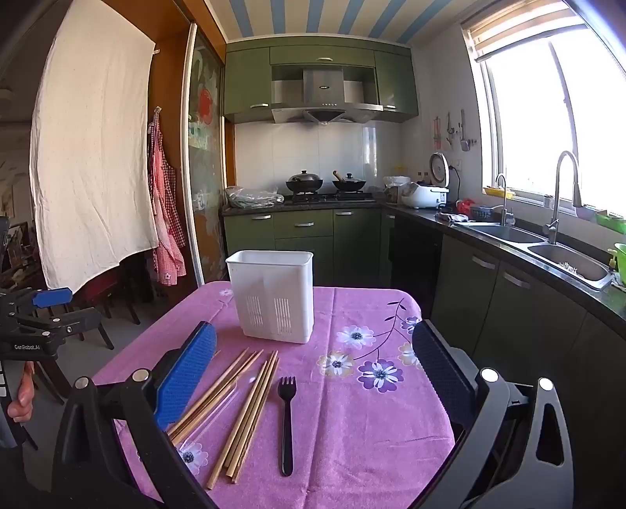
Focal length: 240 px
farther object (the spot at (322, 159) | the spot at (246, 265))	the spot at (322, 159)
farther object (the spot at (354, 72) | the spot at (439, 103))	the spot at (354, 72)
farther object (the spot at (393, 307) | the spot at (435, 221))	the spot at (435, 221)
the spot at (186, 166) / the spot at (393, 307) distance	1.25 meters
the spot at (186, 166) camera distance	1.15 meters
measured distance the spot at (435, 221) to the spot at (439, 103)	1.28 meters
